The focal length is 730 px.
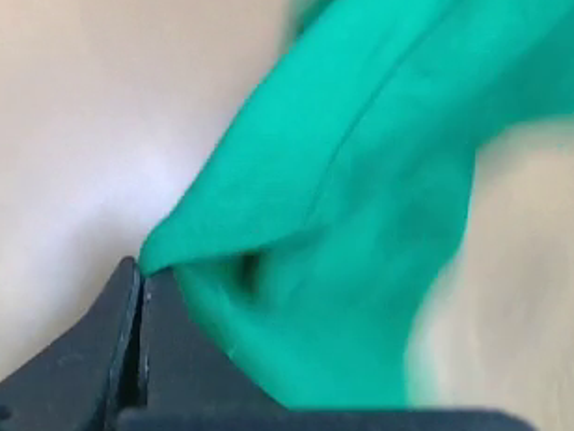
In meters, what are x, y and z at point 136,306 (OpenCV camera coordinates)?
(-0.024, 0.014, 0.114)

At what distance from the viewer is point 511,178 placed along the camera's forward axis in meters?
0.53

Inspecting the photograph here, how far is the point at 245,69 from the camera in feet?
1.54

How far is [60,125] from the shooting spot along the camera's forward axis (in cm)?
40.7

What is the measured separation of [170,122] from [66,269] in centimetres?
11.1

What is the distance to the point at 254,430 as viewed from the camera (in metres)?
0.03

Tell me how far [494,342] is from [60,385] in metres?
0.44

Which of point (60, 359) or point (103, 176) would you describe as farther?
point (103, 176)

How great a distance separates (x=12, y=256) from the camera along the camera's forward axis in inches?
14.80

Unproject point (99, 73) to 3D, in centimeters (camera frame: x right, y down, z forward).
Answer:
(-11.3, -8.5, 42.6)

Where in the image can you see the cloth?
(450, 6)

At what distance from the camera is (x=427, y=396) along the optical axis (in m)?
0.46

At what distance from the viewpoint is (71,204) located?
39.7 centimetres

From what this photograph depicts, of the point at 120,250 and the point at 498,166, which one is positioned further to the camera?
the point at 498,166

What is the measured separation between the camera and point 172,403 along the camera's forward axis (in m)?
0.08

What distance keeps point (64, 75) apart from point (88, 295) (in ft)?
0.43

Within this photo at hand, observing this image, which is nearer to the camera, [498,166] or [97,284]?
[97,284]
